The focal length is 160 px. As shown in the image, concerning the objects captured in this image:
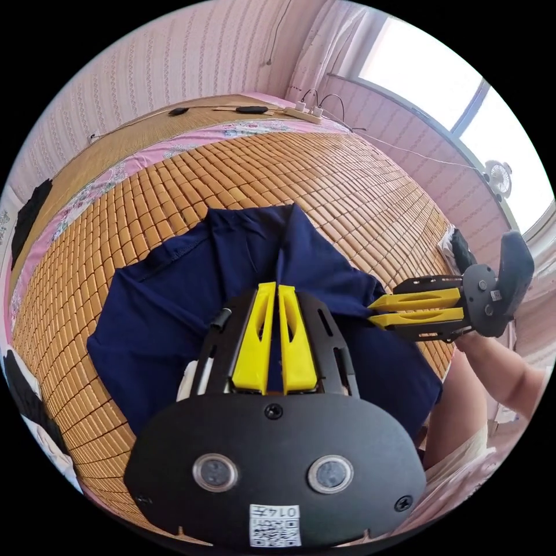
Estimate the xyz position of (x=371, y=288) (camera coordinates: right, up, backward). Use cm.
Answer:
(15.0, -0.8, -24.8)

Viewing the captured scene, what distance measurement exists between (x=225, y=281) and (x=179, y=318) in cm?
8.1

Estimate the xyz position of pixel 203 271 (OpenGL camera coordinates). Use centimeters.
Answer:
(-11.4, 1.8, -22.3)

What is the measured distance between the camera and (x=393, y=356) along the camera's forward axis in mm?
228

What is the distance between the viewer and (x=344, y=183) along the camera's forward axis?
15.18 inches

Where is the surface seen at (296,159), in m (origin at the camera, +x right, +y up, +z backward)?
(0.042, 0.353, -0.386)

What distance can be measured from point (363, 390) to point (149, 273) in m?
0.37

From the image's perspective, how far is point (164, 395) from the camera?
0.493 feet

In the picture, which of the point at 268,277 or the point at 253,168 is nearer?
the point at 268,277

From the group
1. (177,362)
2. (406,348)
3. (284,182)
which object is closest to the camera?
(177,362)

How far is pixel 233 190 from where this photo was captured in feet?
0.96

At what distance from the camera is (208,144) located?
358 mm

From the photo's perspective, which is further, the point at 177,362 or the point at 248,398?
the point at 177,362

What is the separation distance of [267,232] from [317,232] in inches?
3.43

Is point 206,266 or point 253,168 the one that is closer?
point 206,266

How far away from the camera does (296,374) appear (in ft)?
0.21

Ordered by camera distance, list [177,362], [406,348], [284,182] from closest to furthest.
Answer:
[177,362] → [406,348] → [284,182]

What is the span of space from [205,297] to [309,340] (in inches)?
7.02

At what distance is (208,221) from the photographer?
246 millimetres

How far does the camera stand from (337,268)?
0.26 m

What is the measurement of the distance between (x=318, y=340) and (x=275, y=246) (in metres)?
0.20

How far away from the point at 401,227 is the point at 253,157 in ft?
1.47

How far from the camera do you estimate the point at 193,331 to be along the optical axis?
19.1 cm
